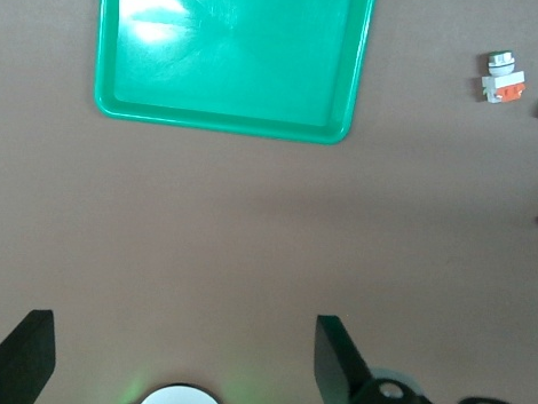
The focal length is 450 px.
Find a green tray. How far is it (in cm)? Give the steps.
Location: (232, 24)
Opposite edges: (99, 9), (365, 44)
Size in the image = √((365 − 99)² + (44 − 9)²) = 268 px
Actual size ≈ 33.5 cm
Distance from the camera = focal length × actual size / size in the image = 450 × 33.5 / 268 = 56.2 cm
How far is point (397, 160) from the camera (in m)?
0.619
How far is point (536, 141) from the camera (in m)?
0.611
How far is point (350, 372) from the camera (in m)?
0.116
